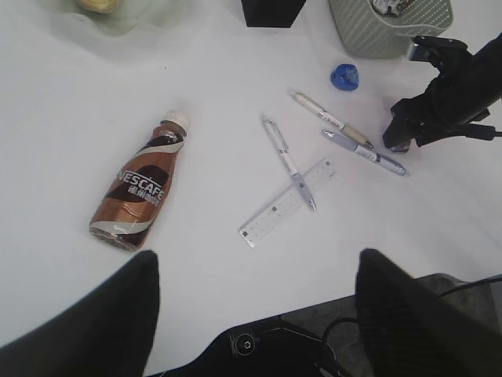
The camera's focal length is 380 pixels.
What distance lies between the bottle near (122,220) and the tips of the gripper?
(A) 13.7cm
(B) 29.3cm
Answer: B
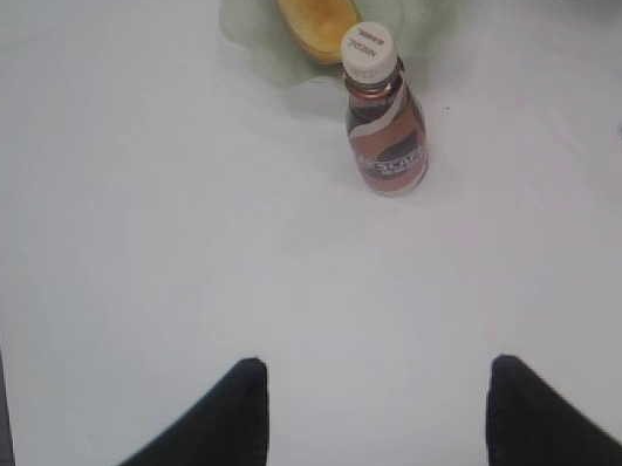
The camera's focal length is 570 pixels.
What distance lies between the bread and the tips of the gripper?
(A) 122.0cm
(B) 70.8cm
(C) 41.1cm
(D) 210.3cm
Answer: C
